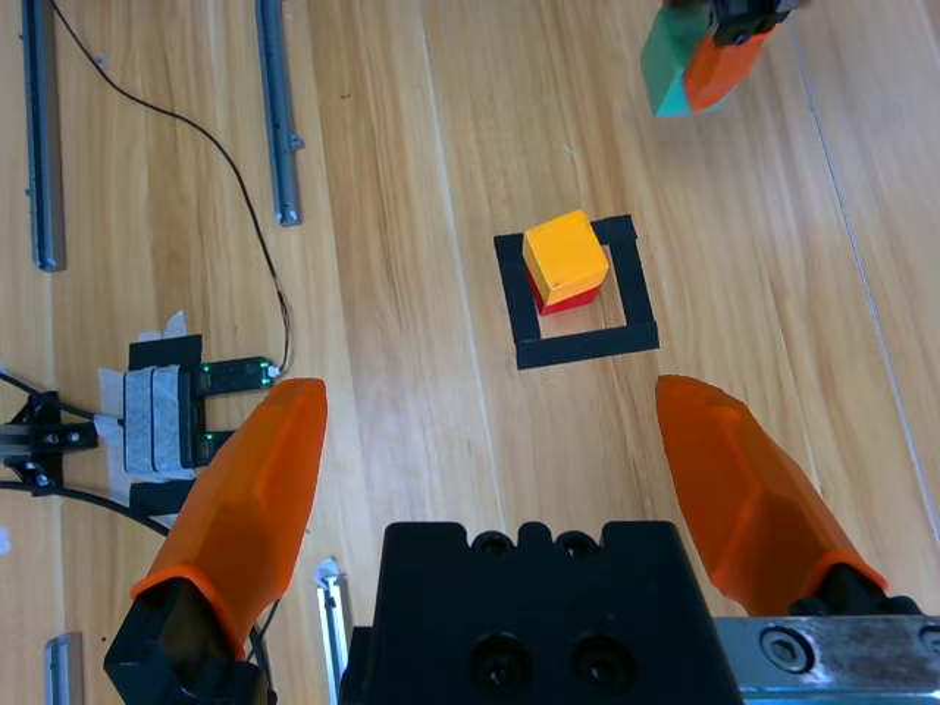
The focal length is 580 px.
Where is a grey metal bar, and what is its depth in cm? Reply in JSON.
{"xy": [44, 191], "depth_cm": 43.9}
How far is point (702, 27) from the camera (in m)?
0.26
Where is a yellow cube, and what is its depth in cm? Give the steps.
Pixel: (563, 253)
Endpoints: (550, 222), (579, 294)
Size in the image = sqrt((579 - 550)**2 + (294 - 222)**2) = 78 px
Real size ~ 5.0 cm
Distance from the camera = focal length * real size / size in the image = 580 * 5.0 / 78 = 37.2 cm
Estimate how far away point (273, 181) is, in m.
0.43
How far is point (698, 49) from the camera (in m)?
0.26
